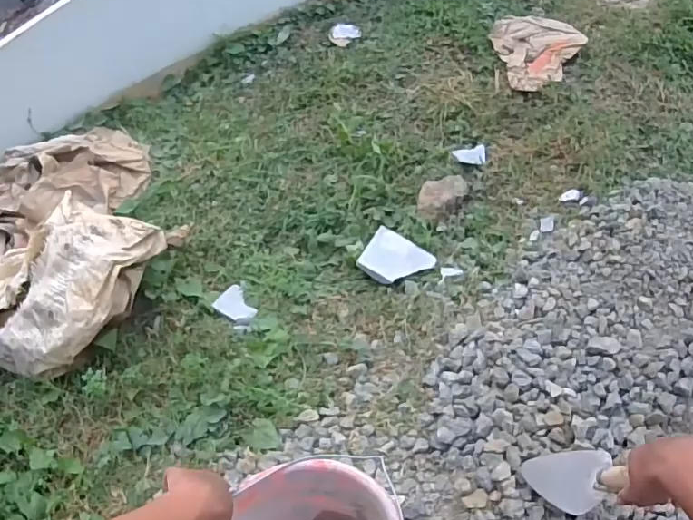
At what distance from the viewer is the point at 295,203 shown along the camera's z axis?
49.69 inches

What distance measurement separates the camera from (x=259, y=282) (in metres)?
1.143

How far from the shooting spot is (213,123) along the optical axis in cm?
158.8

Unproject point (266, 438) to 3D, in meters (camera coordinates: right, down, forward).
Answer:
(-0.131, 0.293, 0.880)

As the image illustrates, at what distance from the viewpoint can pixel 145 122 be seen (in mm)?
1717

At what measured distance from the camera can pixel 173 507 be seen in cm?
45.6

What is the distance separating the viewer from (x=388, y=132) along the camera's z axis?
136.5 centimetres

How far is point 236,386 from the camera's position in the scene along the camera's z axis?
0.929m

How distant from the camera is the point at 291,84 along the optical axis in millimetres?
1627

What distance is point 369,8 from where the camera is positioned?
185.0cm

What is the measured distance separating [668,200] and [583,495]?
0.623 meters

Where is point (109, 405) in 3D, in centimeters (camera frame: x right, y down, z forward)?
(-43.7, 26.7, 94.3)

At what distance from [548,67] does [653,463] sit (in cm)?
116.8

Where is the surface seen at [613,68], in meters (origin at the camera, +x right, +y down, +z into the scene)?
(0.712, -0.512, 1.293)

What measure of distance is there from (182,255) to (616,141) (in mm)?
1003
